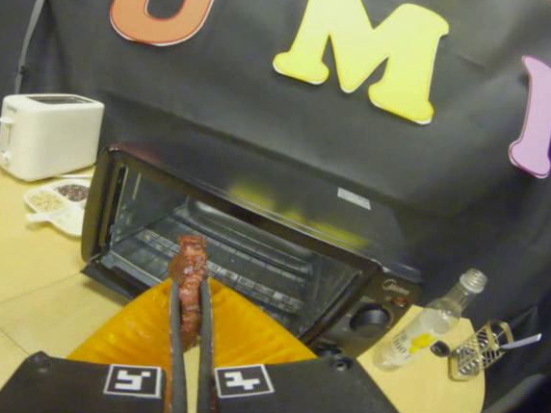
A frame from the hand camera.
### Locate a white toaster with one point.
<48, 136>

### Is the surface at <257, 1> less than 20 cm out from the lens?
no

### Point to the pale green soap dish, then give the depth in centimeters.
no pale green soap dish visible

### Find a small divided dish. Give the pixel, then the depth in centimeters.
<56, 201>, 42.5 cm

